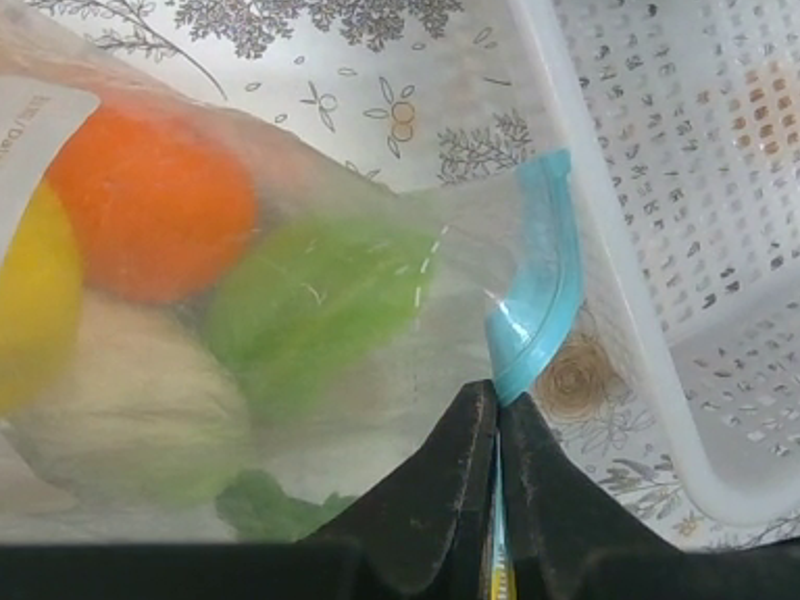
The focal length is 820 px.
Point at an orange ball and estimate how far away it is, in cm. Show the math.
Pixel: (157, 196)
Opposite edges: (76, 134), (218, 275)
Size in the image = sqrt((218 - 76)^2 + (275 - 134)^2) = 200 px
Actual size: about 6.0 cm
Distance from the camera = focal length * actual size / size in the image = 820 * 6.0 / 200 = 24.6 cm
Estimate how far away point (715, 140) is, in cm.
40.4
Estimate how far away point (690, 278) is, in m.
0.41
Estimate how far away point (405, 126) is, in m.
0.34
